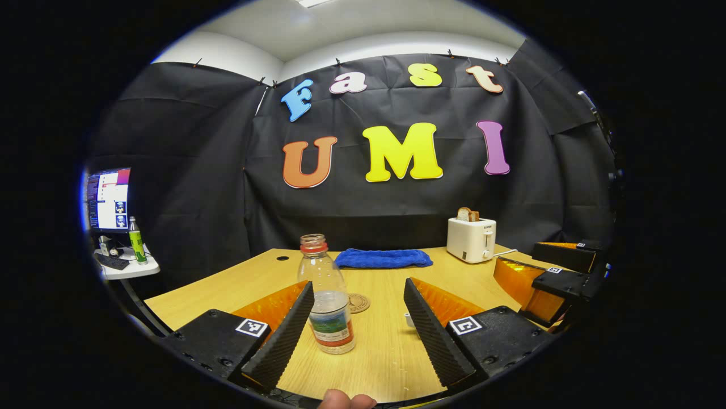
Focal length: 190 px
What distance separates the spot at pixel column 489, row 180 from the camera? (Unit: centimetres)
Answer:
56.7 centimetres.
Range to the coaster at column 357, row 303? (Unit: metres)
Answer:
The coaster at column 357, row 303 sits about 0.309 metres away.
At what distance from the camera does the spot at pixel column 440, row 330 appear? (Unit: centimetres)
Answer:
I'd say 6.1 centimetres.
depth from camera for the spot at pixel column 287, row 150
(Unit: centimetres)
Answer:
Roughly 81.0 centimetres from the viewpoint.
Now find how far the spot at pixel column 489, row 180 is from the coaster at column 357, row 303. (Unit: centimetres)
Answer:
Just about 65.4 centimetres.
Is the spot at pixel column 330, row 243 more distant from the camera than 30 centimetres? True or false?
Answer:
true
